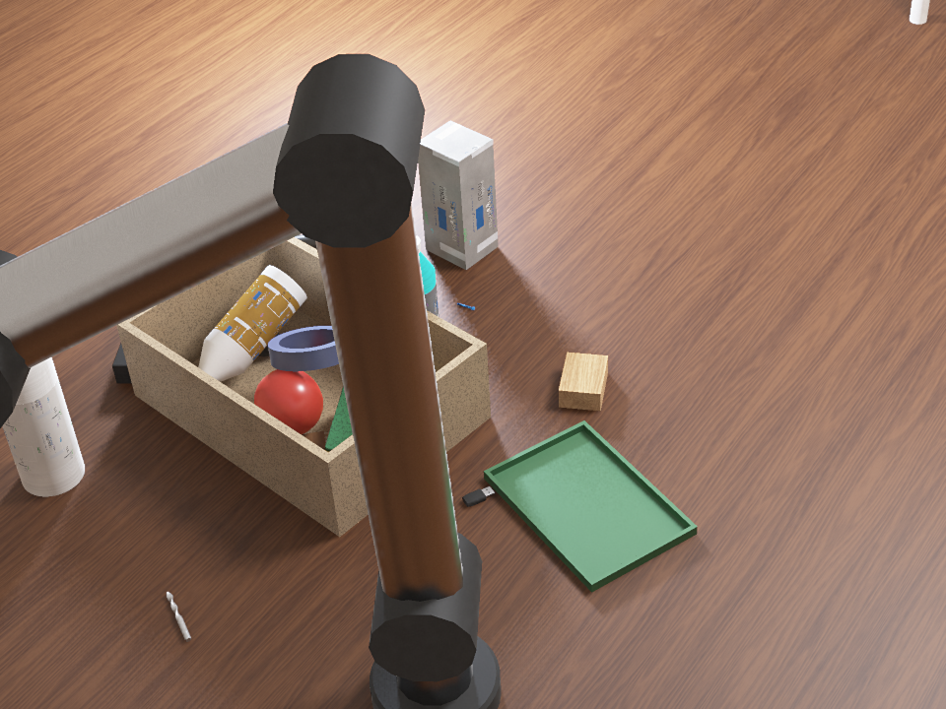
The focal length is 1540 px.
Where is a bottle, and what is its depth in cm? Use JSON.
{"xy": [250, 324], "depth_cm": 191.8}
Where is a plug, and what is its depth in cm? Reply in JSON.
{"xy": [477, 496], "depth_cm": 179.1}
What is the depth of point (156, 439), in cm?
190.4
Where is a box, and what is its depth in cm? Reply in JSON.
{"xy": [458, 194], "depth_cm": 205.0}
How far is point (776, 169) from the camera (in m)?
2.277
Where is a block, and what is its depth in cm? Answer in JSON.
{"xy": [583, 381], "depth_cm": 190.3}
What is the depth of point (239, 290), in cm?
201.7
